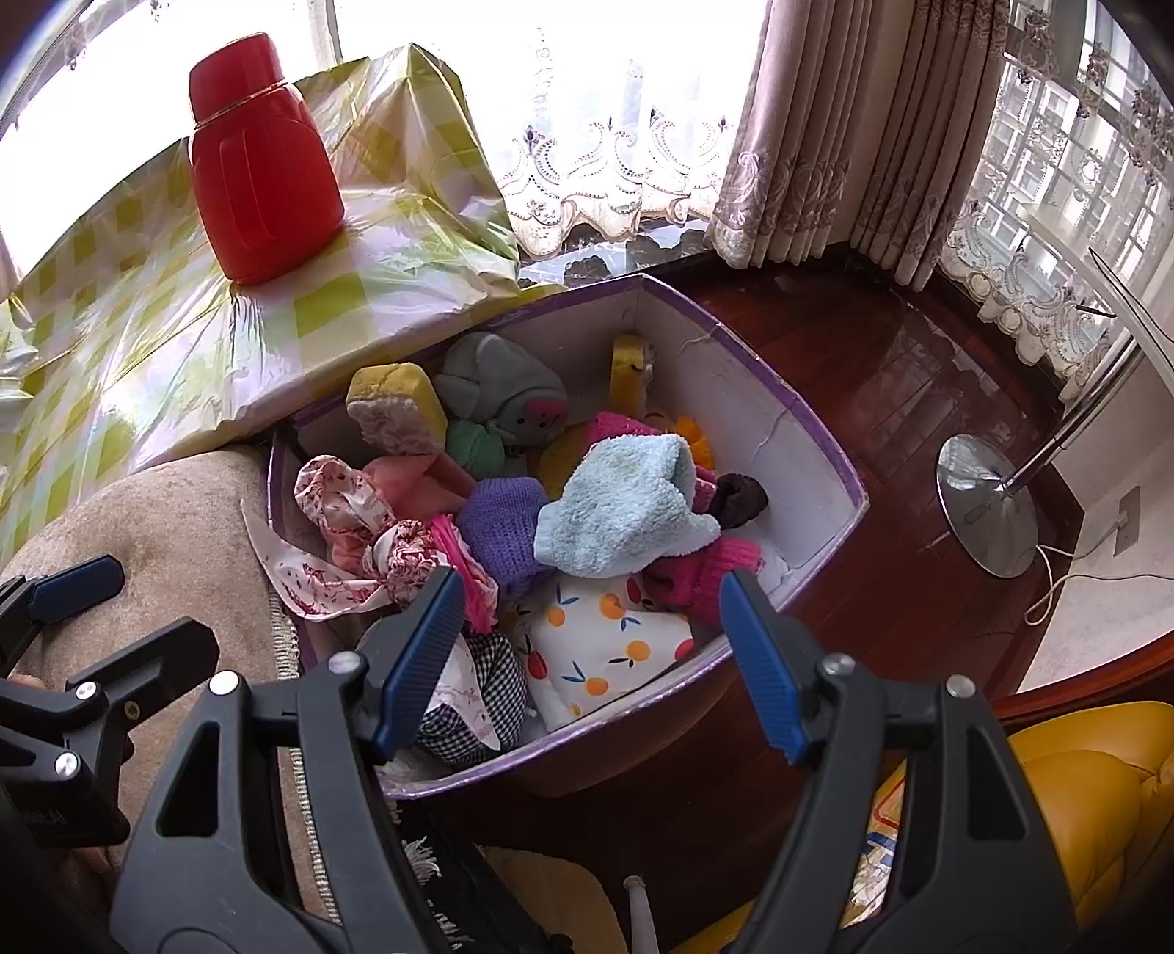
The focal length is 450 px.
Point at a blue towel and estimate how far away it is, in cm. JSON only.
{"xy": [621, 514], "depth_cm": 22.5}
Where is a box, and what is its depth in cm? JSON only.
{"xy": [764, 432], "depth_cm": 29.3}
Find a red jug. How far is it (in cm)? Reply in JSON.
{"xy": [263, 177], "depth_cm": 21.7}
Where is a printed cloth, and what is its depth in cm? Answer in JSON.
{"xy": [593, 641], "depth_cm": 24.1}
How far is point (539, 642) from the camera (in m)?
0.25
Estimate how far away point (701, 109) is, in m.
0.85
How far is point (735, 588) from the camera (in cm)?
10.2
